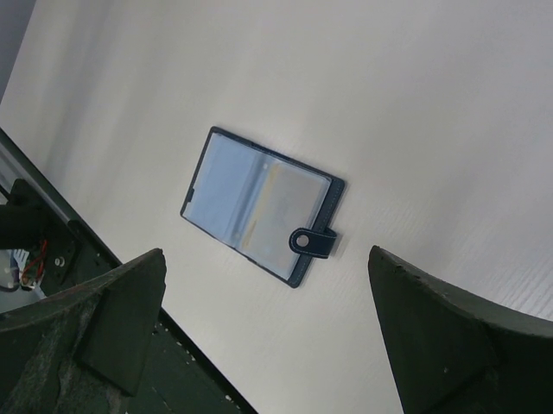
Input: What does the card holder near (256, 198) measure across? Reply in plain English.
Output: 10.0 cm wide.
